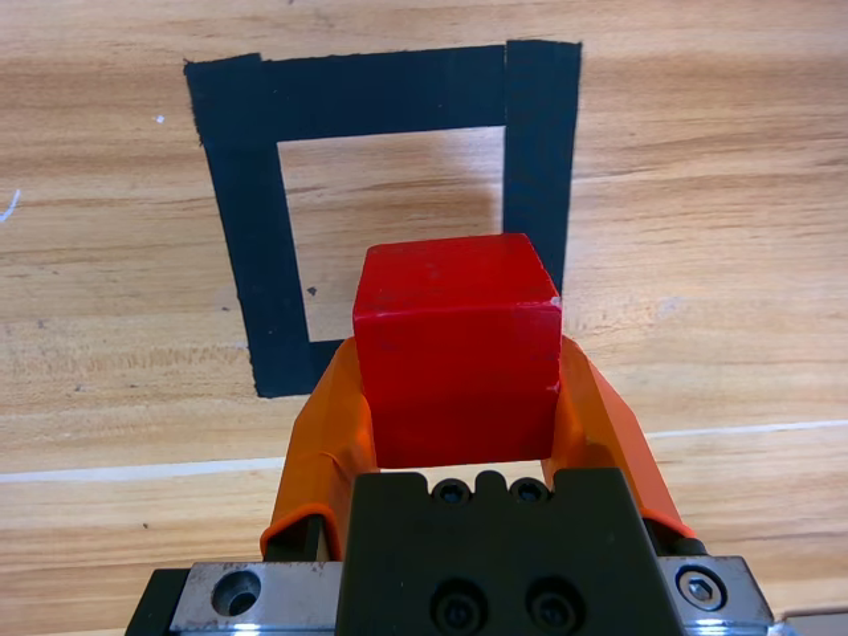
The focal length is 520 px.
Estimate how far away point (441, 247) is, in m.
0.125
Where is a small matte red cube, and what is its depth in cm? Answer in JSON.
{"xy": [457, 317], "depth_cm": 9.8}
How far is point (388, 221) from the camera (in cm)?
15.3
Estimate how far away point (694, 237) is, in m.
0.159
